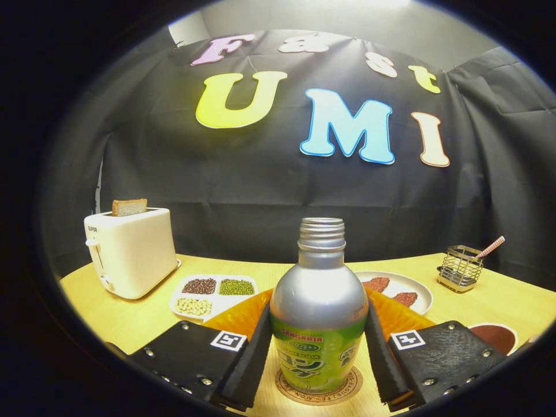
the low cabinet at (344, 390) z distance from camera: Can't see any low cabinet.
white divided tray (x, y): (212, 295)
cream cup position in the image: Not in view.
bottle (x, y): (318, 324)
